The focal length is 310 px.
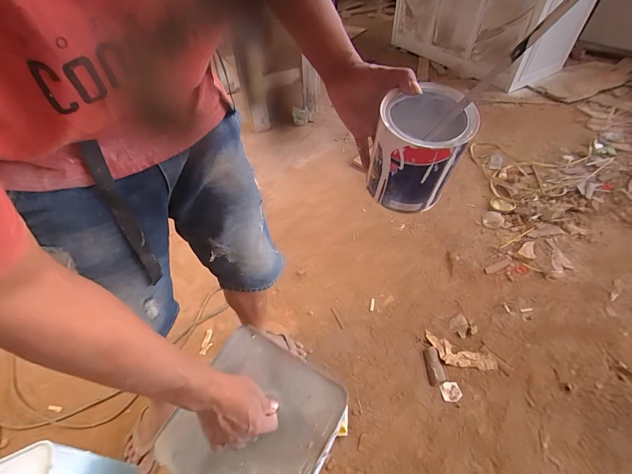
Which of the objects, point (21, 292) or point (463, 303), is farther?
point (463, 303)

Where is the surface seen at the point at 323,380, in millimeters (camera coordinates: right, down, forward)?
(13, 242, 525)

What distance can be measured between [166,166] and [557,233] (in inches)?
63.06

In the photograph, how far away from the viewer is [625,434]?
0.818 m

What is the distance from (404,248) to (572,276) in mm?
648

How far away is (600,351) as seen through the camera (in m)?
0.986

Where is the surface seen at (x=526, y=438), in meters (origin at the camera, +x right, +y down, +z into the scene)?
(0.570, 0.547, 0.842)

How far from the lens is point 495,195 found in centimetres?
159.7

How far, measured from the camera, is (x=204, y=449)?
48.3cm

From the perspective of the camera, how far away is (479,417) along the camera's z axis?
875 millimetres

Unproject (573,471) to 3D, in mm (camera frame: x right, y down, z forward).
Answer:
(648, 591, 783)

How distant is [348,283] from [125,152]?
0.914 m

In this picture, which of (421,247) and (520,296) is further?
(421,247)

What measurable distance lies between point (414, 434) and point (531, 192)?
1.343 m

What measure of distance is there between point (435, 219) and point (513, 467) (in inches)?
37.59

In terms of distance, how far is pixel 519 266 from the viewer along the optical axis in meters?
1.230

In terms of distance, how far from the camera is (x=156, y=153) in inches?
18.88

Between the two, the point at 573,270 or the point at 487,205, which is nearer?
the point at 573,270

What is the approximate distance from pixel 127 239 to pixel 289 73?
72.40 inches

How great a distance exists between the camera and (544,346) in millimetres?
1001

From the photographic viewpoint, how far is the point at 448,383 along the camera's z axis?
0.946 m

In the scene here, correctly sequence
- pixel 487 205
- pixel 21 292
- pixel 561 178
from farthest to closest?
pixel 561 178 > pixel 487 205 > pixel 21 292

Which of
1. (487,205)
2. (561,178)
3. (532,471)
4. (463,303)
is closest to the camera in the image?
(532,471)
